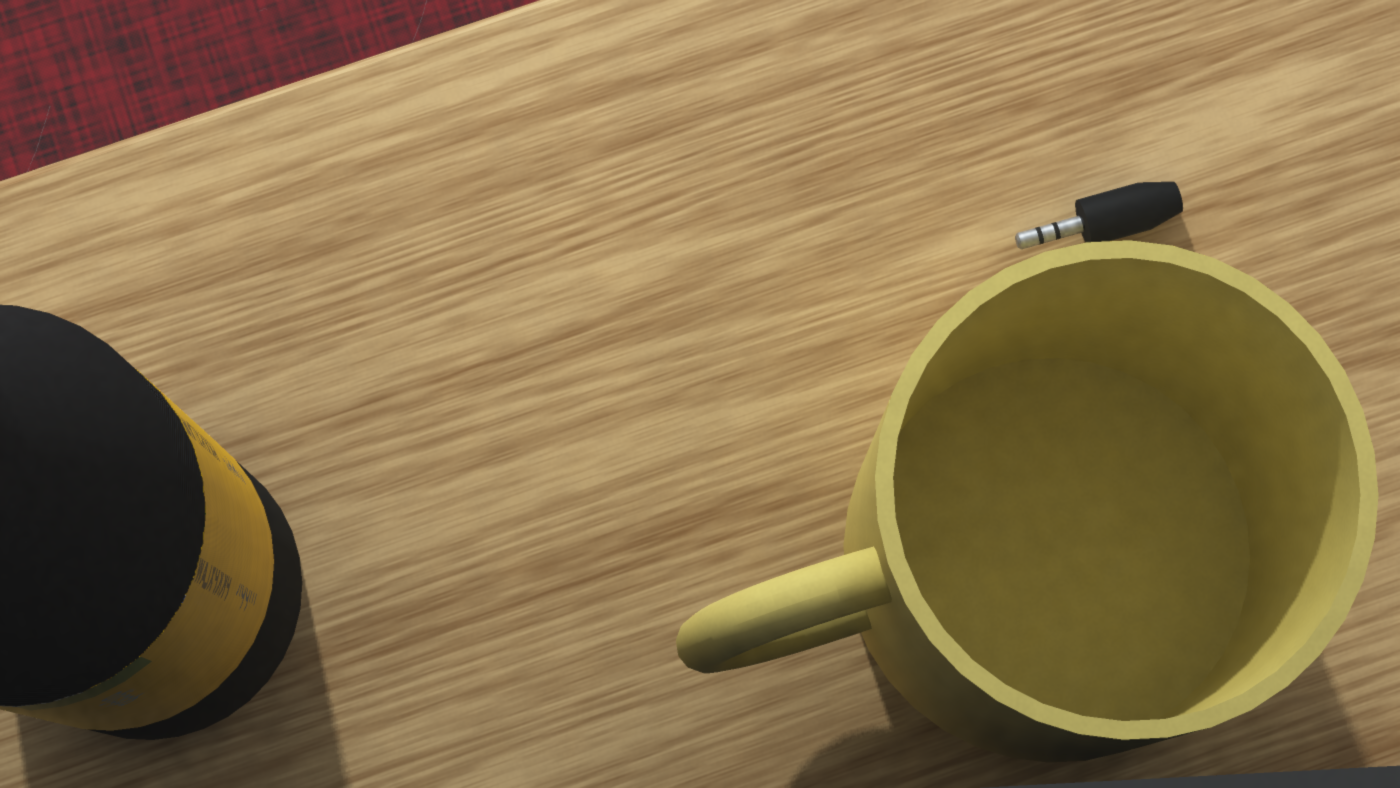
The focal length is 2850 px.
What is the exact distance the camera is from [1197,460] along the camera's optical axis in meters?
0.567

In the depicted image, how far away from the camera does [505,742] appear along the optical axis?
562mm

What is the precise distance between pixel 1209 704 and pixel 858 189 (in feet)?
0.461

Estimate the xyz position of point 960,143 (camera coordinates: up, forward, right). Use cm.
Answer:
(5.1, 58.2, 5.3)

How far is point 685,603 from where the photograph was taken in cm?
56.6

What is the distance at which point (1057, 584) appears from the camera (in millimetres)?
563

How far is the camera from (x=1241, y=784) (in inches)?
13.48

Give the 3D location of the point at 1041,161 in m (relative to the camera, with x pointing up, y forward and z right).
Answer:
(0.047, 0.582, 0.070)

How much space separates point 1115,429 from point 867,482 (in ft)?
0.296

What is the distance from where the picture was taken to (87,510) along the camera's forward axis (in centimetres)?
40.7

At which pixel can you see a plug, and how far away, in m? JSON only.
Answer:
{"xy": [1112, 214], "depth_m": 0.570}

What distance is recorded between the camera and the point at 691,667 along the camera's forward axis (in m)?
0.510

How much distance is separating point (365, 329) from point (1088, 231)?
0.147 meters

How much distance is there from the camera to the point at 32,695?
434 millimetres

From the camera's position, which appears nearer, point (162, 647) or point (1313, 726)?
point (162, 647)

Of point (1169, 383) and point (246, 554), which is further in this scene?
point (1169, 383)

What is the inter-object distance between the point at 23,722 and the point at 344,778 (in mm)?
64

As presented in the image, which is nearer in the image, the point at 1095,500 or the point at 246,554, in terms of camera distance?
the point at 246,554
